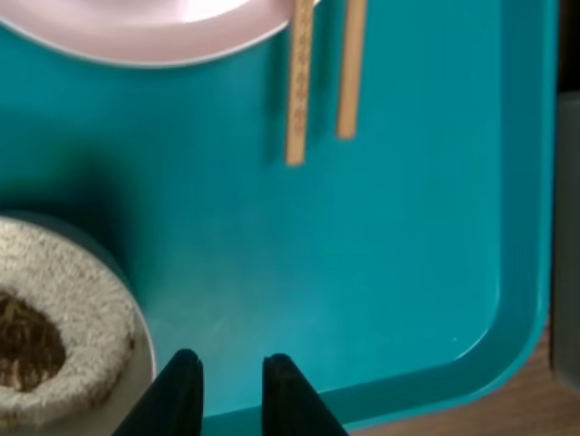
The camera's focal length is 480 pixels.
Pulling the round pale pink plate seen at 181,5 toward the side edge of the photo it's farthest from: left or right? right
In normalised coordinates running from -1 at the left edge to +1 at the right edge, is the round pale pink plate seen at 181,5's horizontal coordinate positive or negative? negative
